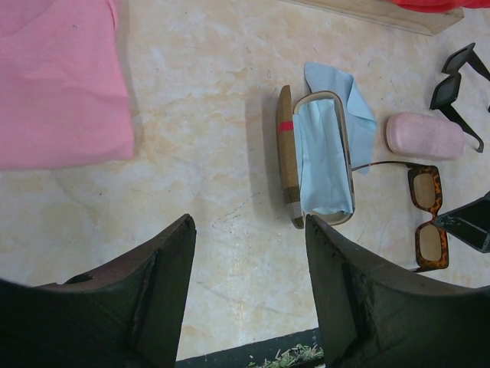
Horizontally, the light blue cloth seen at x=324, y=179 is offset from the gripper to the right.
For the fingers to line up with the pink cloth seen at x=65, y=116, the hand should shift 15.7 cm left.
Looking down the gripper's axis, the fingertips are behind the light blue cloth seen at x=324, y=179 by 14.9 cm.
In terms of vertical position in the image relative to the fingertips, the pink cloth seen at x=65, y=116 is further up.
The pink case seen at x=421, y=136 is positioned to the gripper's right.
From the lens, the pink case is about 42.6 cm away.
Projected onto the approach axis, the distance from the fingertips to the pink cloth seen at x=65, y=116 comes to 12.1 cm.
